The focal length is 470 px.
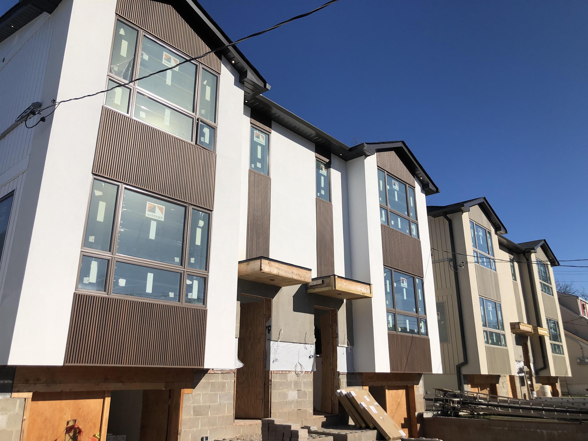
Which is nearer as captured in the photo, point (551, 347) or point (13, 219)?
point (13, 219)

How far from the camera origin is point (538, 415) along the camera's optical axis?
15336mm

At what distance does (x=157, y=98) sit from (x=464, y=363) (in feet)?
55.5

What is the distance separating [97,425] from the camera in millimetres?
8305

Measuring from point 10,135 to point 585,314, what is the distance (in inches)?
2041

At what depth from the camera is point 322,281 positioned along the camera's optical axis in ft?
43.1

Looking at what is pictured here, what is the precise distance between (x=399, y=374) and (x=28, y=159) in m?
12.8

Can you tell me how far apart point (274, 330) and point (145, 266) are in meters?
4.60

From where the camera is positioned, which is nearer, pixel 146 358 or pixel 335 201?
pixel 146 358

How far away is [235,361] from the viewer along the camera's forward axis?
10.8 m

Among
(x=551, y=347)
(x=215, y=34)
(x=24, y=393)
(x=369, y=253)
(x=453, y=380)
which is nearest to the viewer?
(x=24, y=393)

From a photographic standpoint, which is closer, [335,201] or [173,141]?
[173,141]

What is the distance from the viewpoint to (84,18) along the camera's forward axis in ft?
30.0

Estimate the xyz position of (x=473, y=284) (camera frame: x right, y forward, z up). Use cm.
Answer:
(811, 2123, -290)

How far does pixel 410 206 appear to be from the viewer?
18062mm

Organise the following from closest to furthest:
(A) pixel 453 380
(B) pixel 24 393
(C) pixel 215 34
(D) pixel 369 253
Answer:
(B) pixel 24 393, (C) pixel 215 34, (D) pixel 369 253, (A) pixel 453 380

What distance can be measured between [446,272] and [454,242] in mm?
1525

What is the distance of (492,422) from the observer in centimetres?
1485

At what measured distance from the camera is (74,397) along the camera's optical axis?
8.09 m

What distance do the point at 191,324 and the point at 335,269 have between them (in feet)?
21.3

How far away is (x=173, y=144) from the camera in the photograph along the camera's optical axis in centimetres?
1007

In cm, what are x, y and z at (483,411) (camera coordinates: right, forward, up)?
(655, 1622, -660)

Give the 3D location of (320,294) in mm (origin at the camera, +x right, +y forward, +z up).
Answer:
(789, 13953, -2195)
